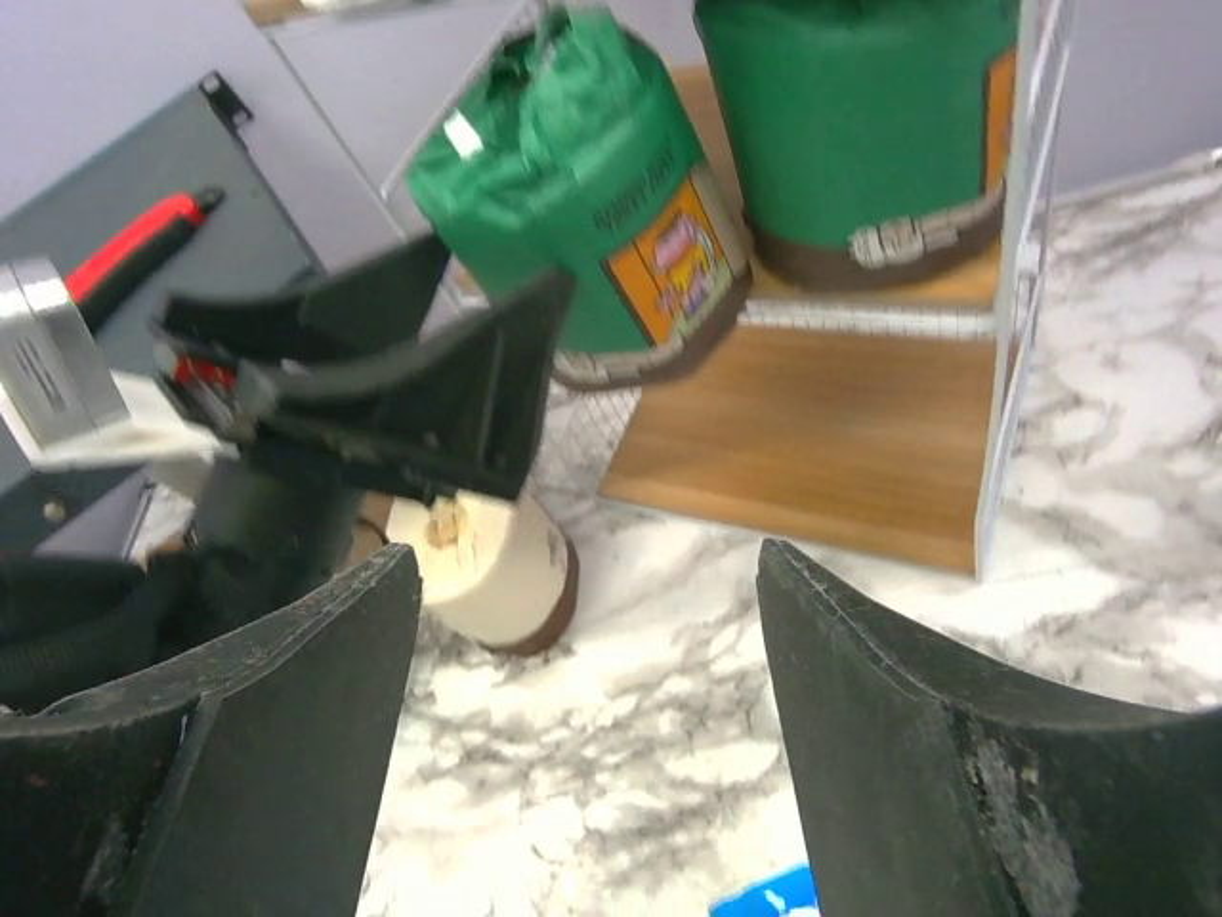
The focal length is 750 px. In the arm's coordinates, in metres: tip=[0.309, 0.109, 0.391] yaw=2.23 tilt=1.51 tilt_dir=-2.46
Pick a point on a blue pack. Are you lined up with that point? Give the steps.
Blue pack: pixel (783, 887)
Spot straight below the gripper: (847, 856)
Error right in the image ~ -0.020 m
Error up in the image ~ -0.025 m
Image right, in the arm's axes = (cos(yaw), sin(yaw)) = (cos(2.23), sin(2.23)) = (-0.612, 0.790)
Image up, in the arm's axes = (-sin(yaw), cos(yaw)) = (-0.790, -0.612)
Move = error right * image right + error up * image up = -0.020 * (-0.612, 0.790) + (-0.025) * (-0.790, -0.612) = (0.032, -0.001) m
Target = tip + move = (0.309, 0.109) + (0.032, -0.001) = (0.341, 0.108) m
Distance to move = sqrt(0.032**2 + (-0.001)**2) = 0.032 m
Lined up (within 0.02 m)? 0.032 >= 0.02, so no
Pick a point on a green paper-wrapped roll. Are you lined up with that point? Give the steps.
Green paper-wrapped roll: pixel (566, 163)
Spot straight below the gripper: (847, 856)
Error right in the image ~ -0.013 m
Error up in the image ~ 0.158 m
Image right, in the arm's axes = (cos(yaw), sin(yaw)) = (cos(2.23), sin(2.23)) = (-0.612, 0.790)
Image up, in the arm's axes = (-sin(yaw), cos(yaw)) = (-0.790, -0.612)
Move = error right * image right + error up * image up = -0.013 * (-0.612, 0.790) + 0.158 * (-0.790, -0.612) = (-0.117, -0.107) m
Target = tip + move = (0.309, 0.109) + (-0.117, -0.107) = (0.192, 0.002) m
Distance to move = sqrt((-0.117)**2 + (-0.107)**2) = 0.159 m
Lined up (within 0.02 m)? 0.159 >= 0.02, so no
